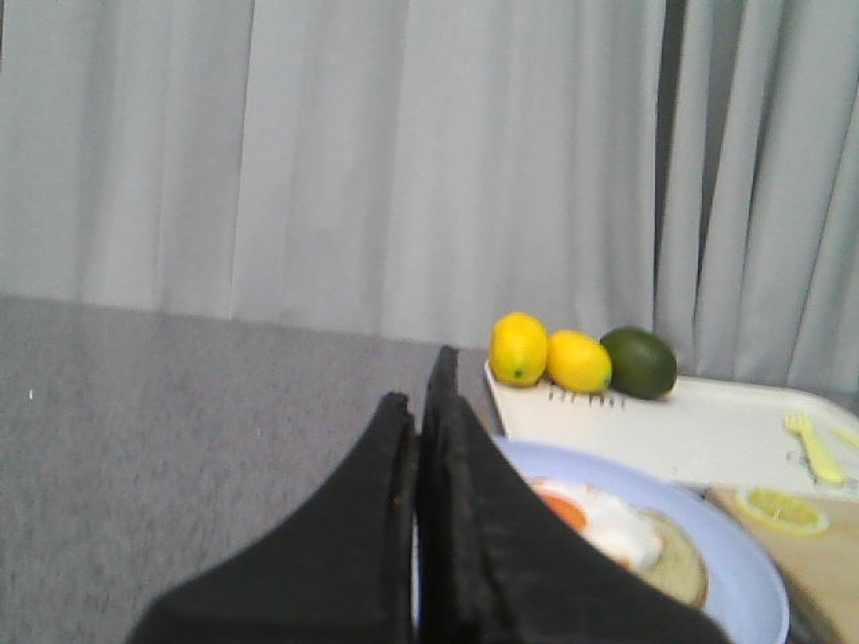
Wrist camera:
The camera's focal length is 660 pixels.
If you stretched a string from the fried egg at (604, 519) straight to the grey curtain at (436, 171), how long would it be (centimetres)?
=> 50.5 cm
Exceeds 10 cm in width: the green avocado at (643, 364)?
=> no
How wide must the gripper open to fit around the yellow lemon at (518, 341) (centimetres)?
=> 5.8 cm
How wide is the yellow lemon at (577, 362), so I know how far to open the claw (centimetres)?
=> 6.5 cm
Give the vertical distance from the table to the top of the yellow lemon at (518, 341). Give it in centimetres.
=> 6.7 cm
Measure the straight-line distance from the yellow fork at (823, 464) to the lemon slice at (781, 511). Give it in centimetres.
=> 15.1 cm
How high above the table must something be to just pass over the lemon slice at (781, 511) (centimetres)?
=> 2.2 cm
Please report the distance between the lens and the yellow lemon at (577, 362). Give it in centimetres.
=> 67.0 cm
